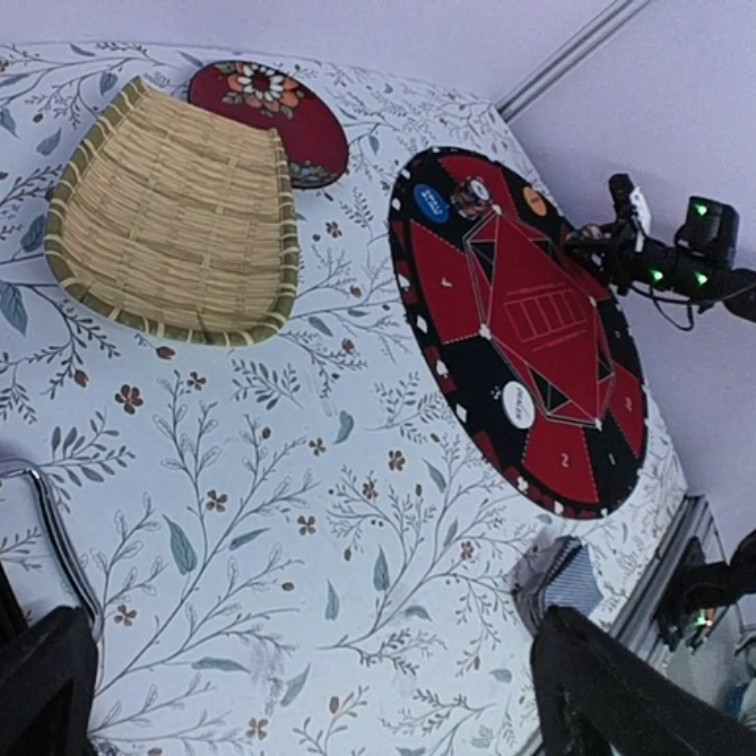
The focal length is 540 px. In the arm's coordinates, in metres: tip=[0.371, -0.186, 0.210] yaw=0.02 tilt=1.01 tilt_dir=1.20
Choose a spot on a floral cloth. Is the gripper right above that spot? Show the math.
Floral cloth: at (301, 542)
Spot straight below the gripper: (113, 613)
Gap right in the image: about 0.114 m
Gap up in the image: about 0.051 m
Image right, in the arm's axes = (cos(yaw), sin(yaw)) = (cos(0.02), sin(0.02)) = (1.000, 0.020)
Image up, in the arm's axes = (-sin(yaw), cos(yaw)) = (-0.020, 1.000)
Move = gap right * image right + gap up * image up = 0.114 * (1.000, 0.020) + 0.051 * (-0.020, 1.000) = (0.113, 0.053) m
New position = tip + move = (0.371, -0.186) + (0.113, 0.053) = (0.484, -0.133) m
Distance to move = sqrt(0.113^2 + 0.053^2) = 0.125 m
Lined up (within 0.02 m)? 0.125 >= 0.02, so no
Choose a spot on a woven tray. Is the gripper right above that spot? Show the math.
Woven tray: at (175, 240)
Spot straight below the gripper: (113, 613)
Gap right in the image: about 0.007 m
Gap up in the image: about 0.239 m
Image right, in the arm's axes = (cos(yaw), sin(yaw)) = (cos(0.02), sin(0.02)) = (1.000, 0.020)
Image up, in the arm's axes = (-sin(yaw), cos(yaw)) = (-0.020, 1.000)
Move = gap right * image right + gap up * image up = 0.007 * (1.000, 0.020) + 0.239 * (-0.020, 1.000) = (0.002, 0.239) m
New position = tip + move = (0.371, -0.186) + (0.002, 0.239) = (0.373, 0.053) m
Distance to move = sqrt(0.002^2 + 0.239^2) = 0.239 m
Lined up (within 0.02 m)? 0.239 >= 0.02, so no
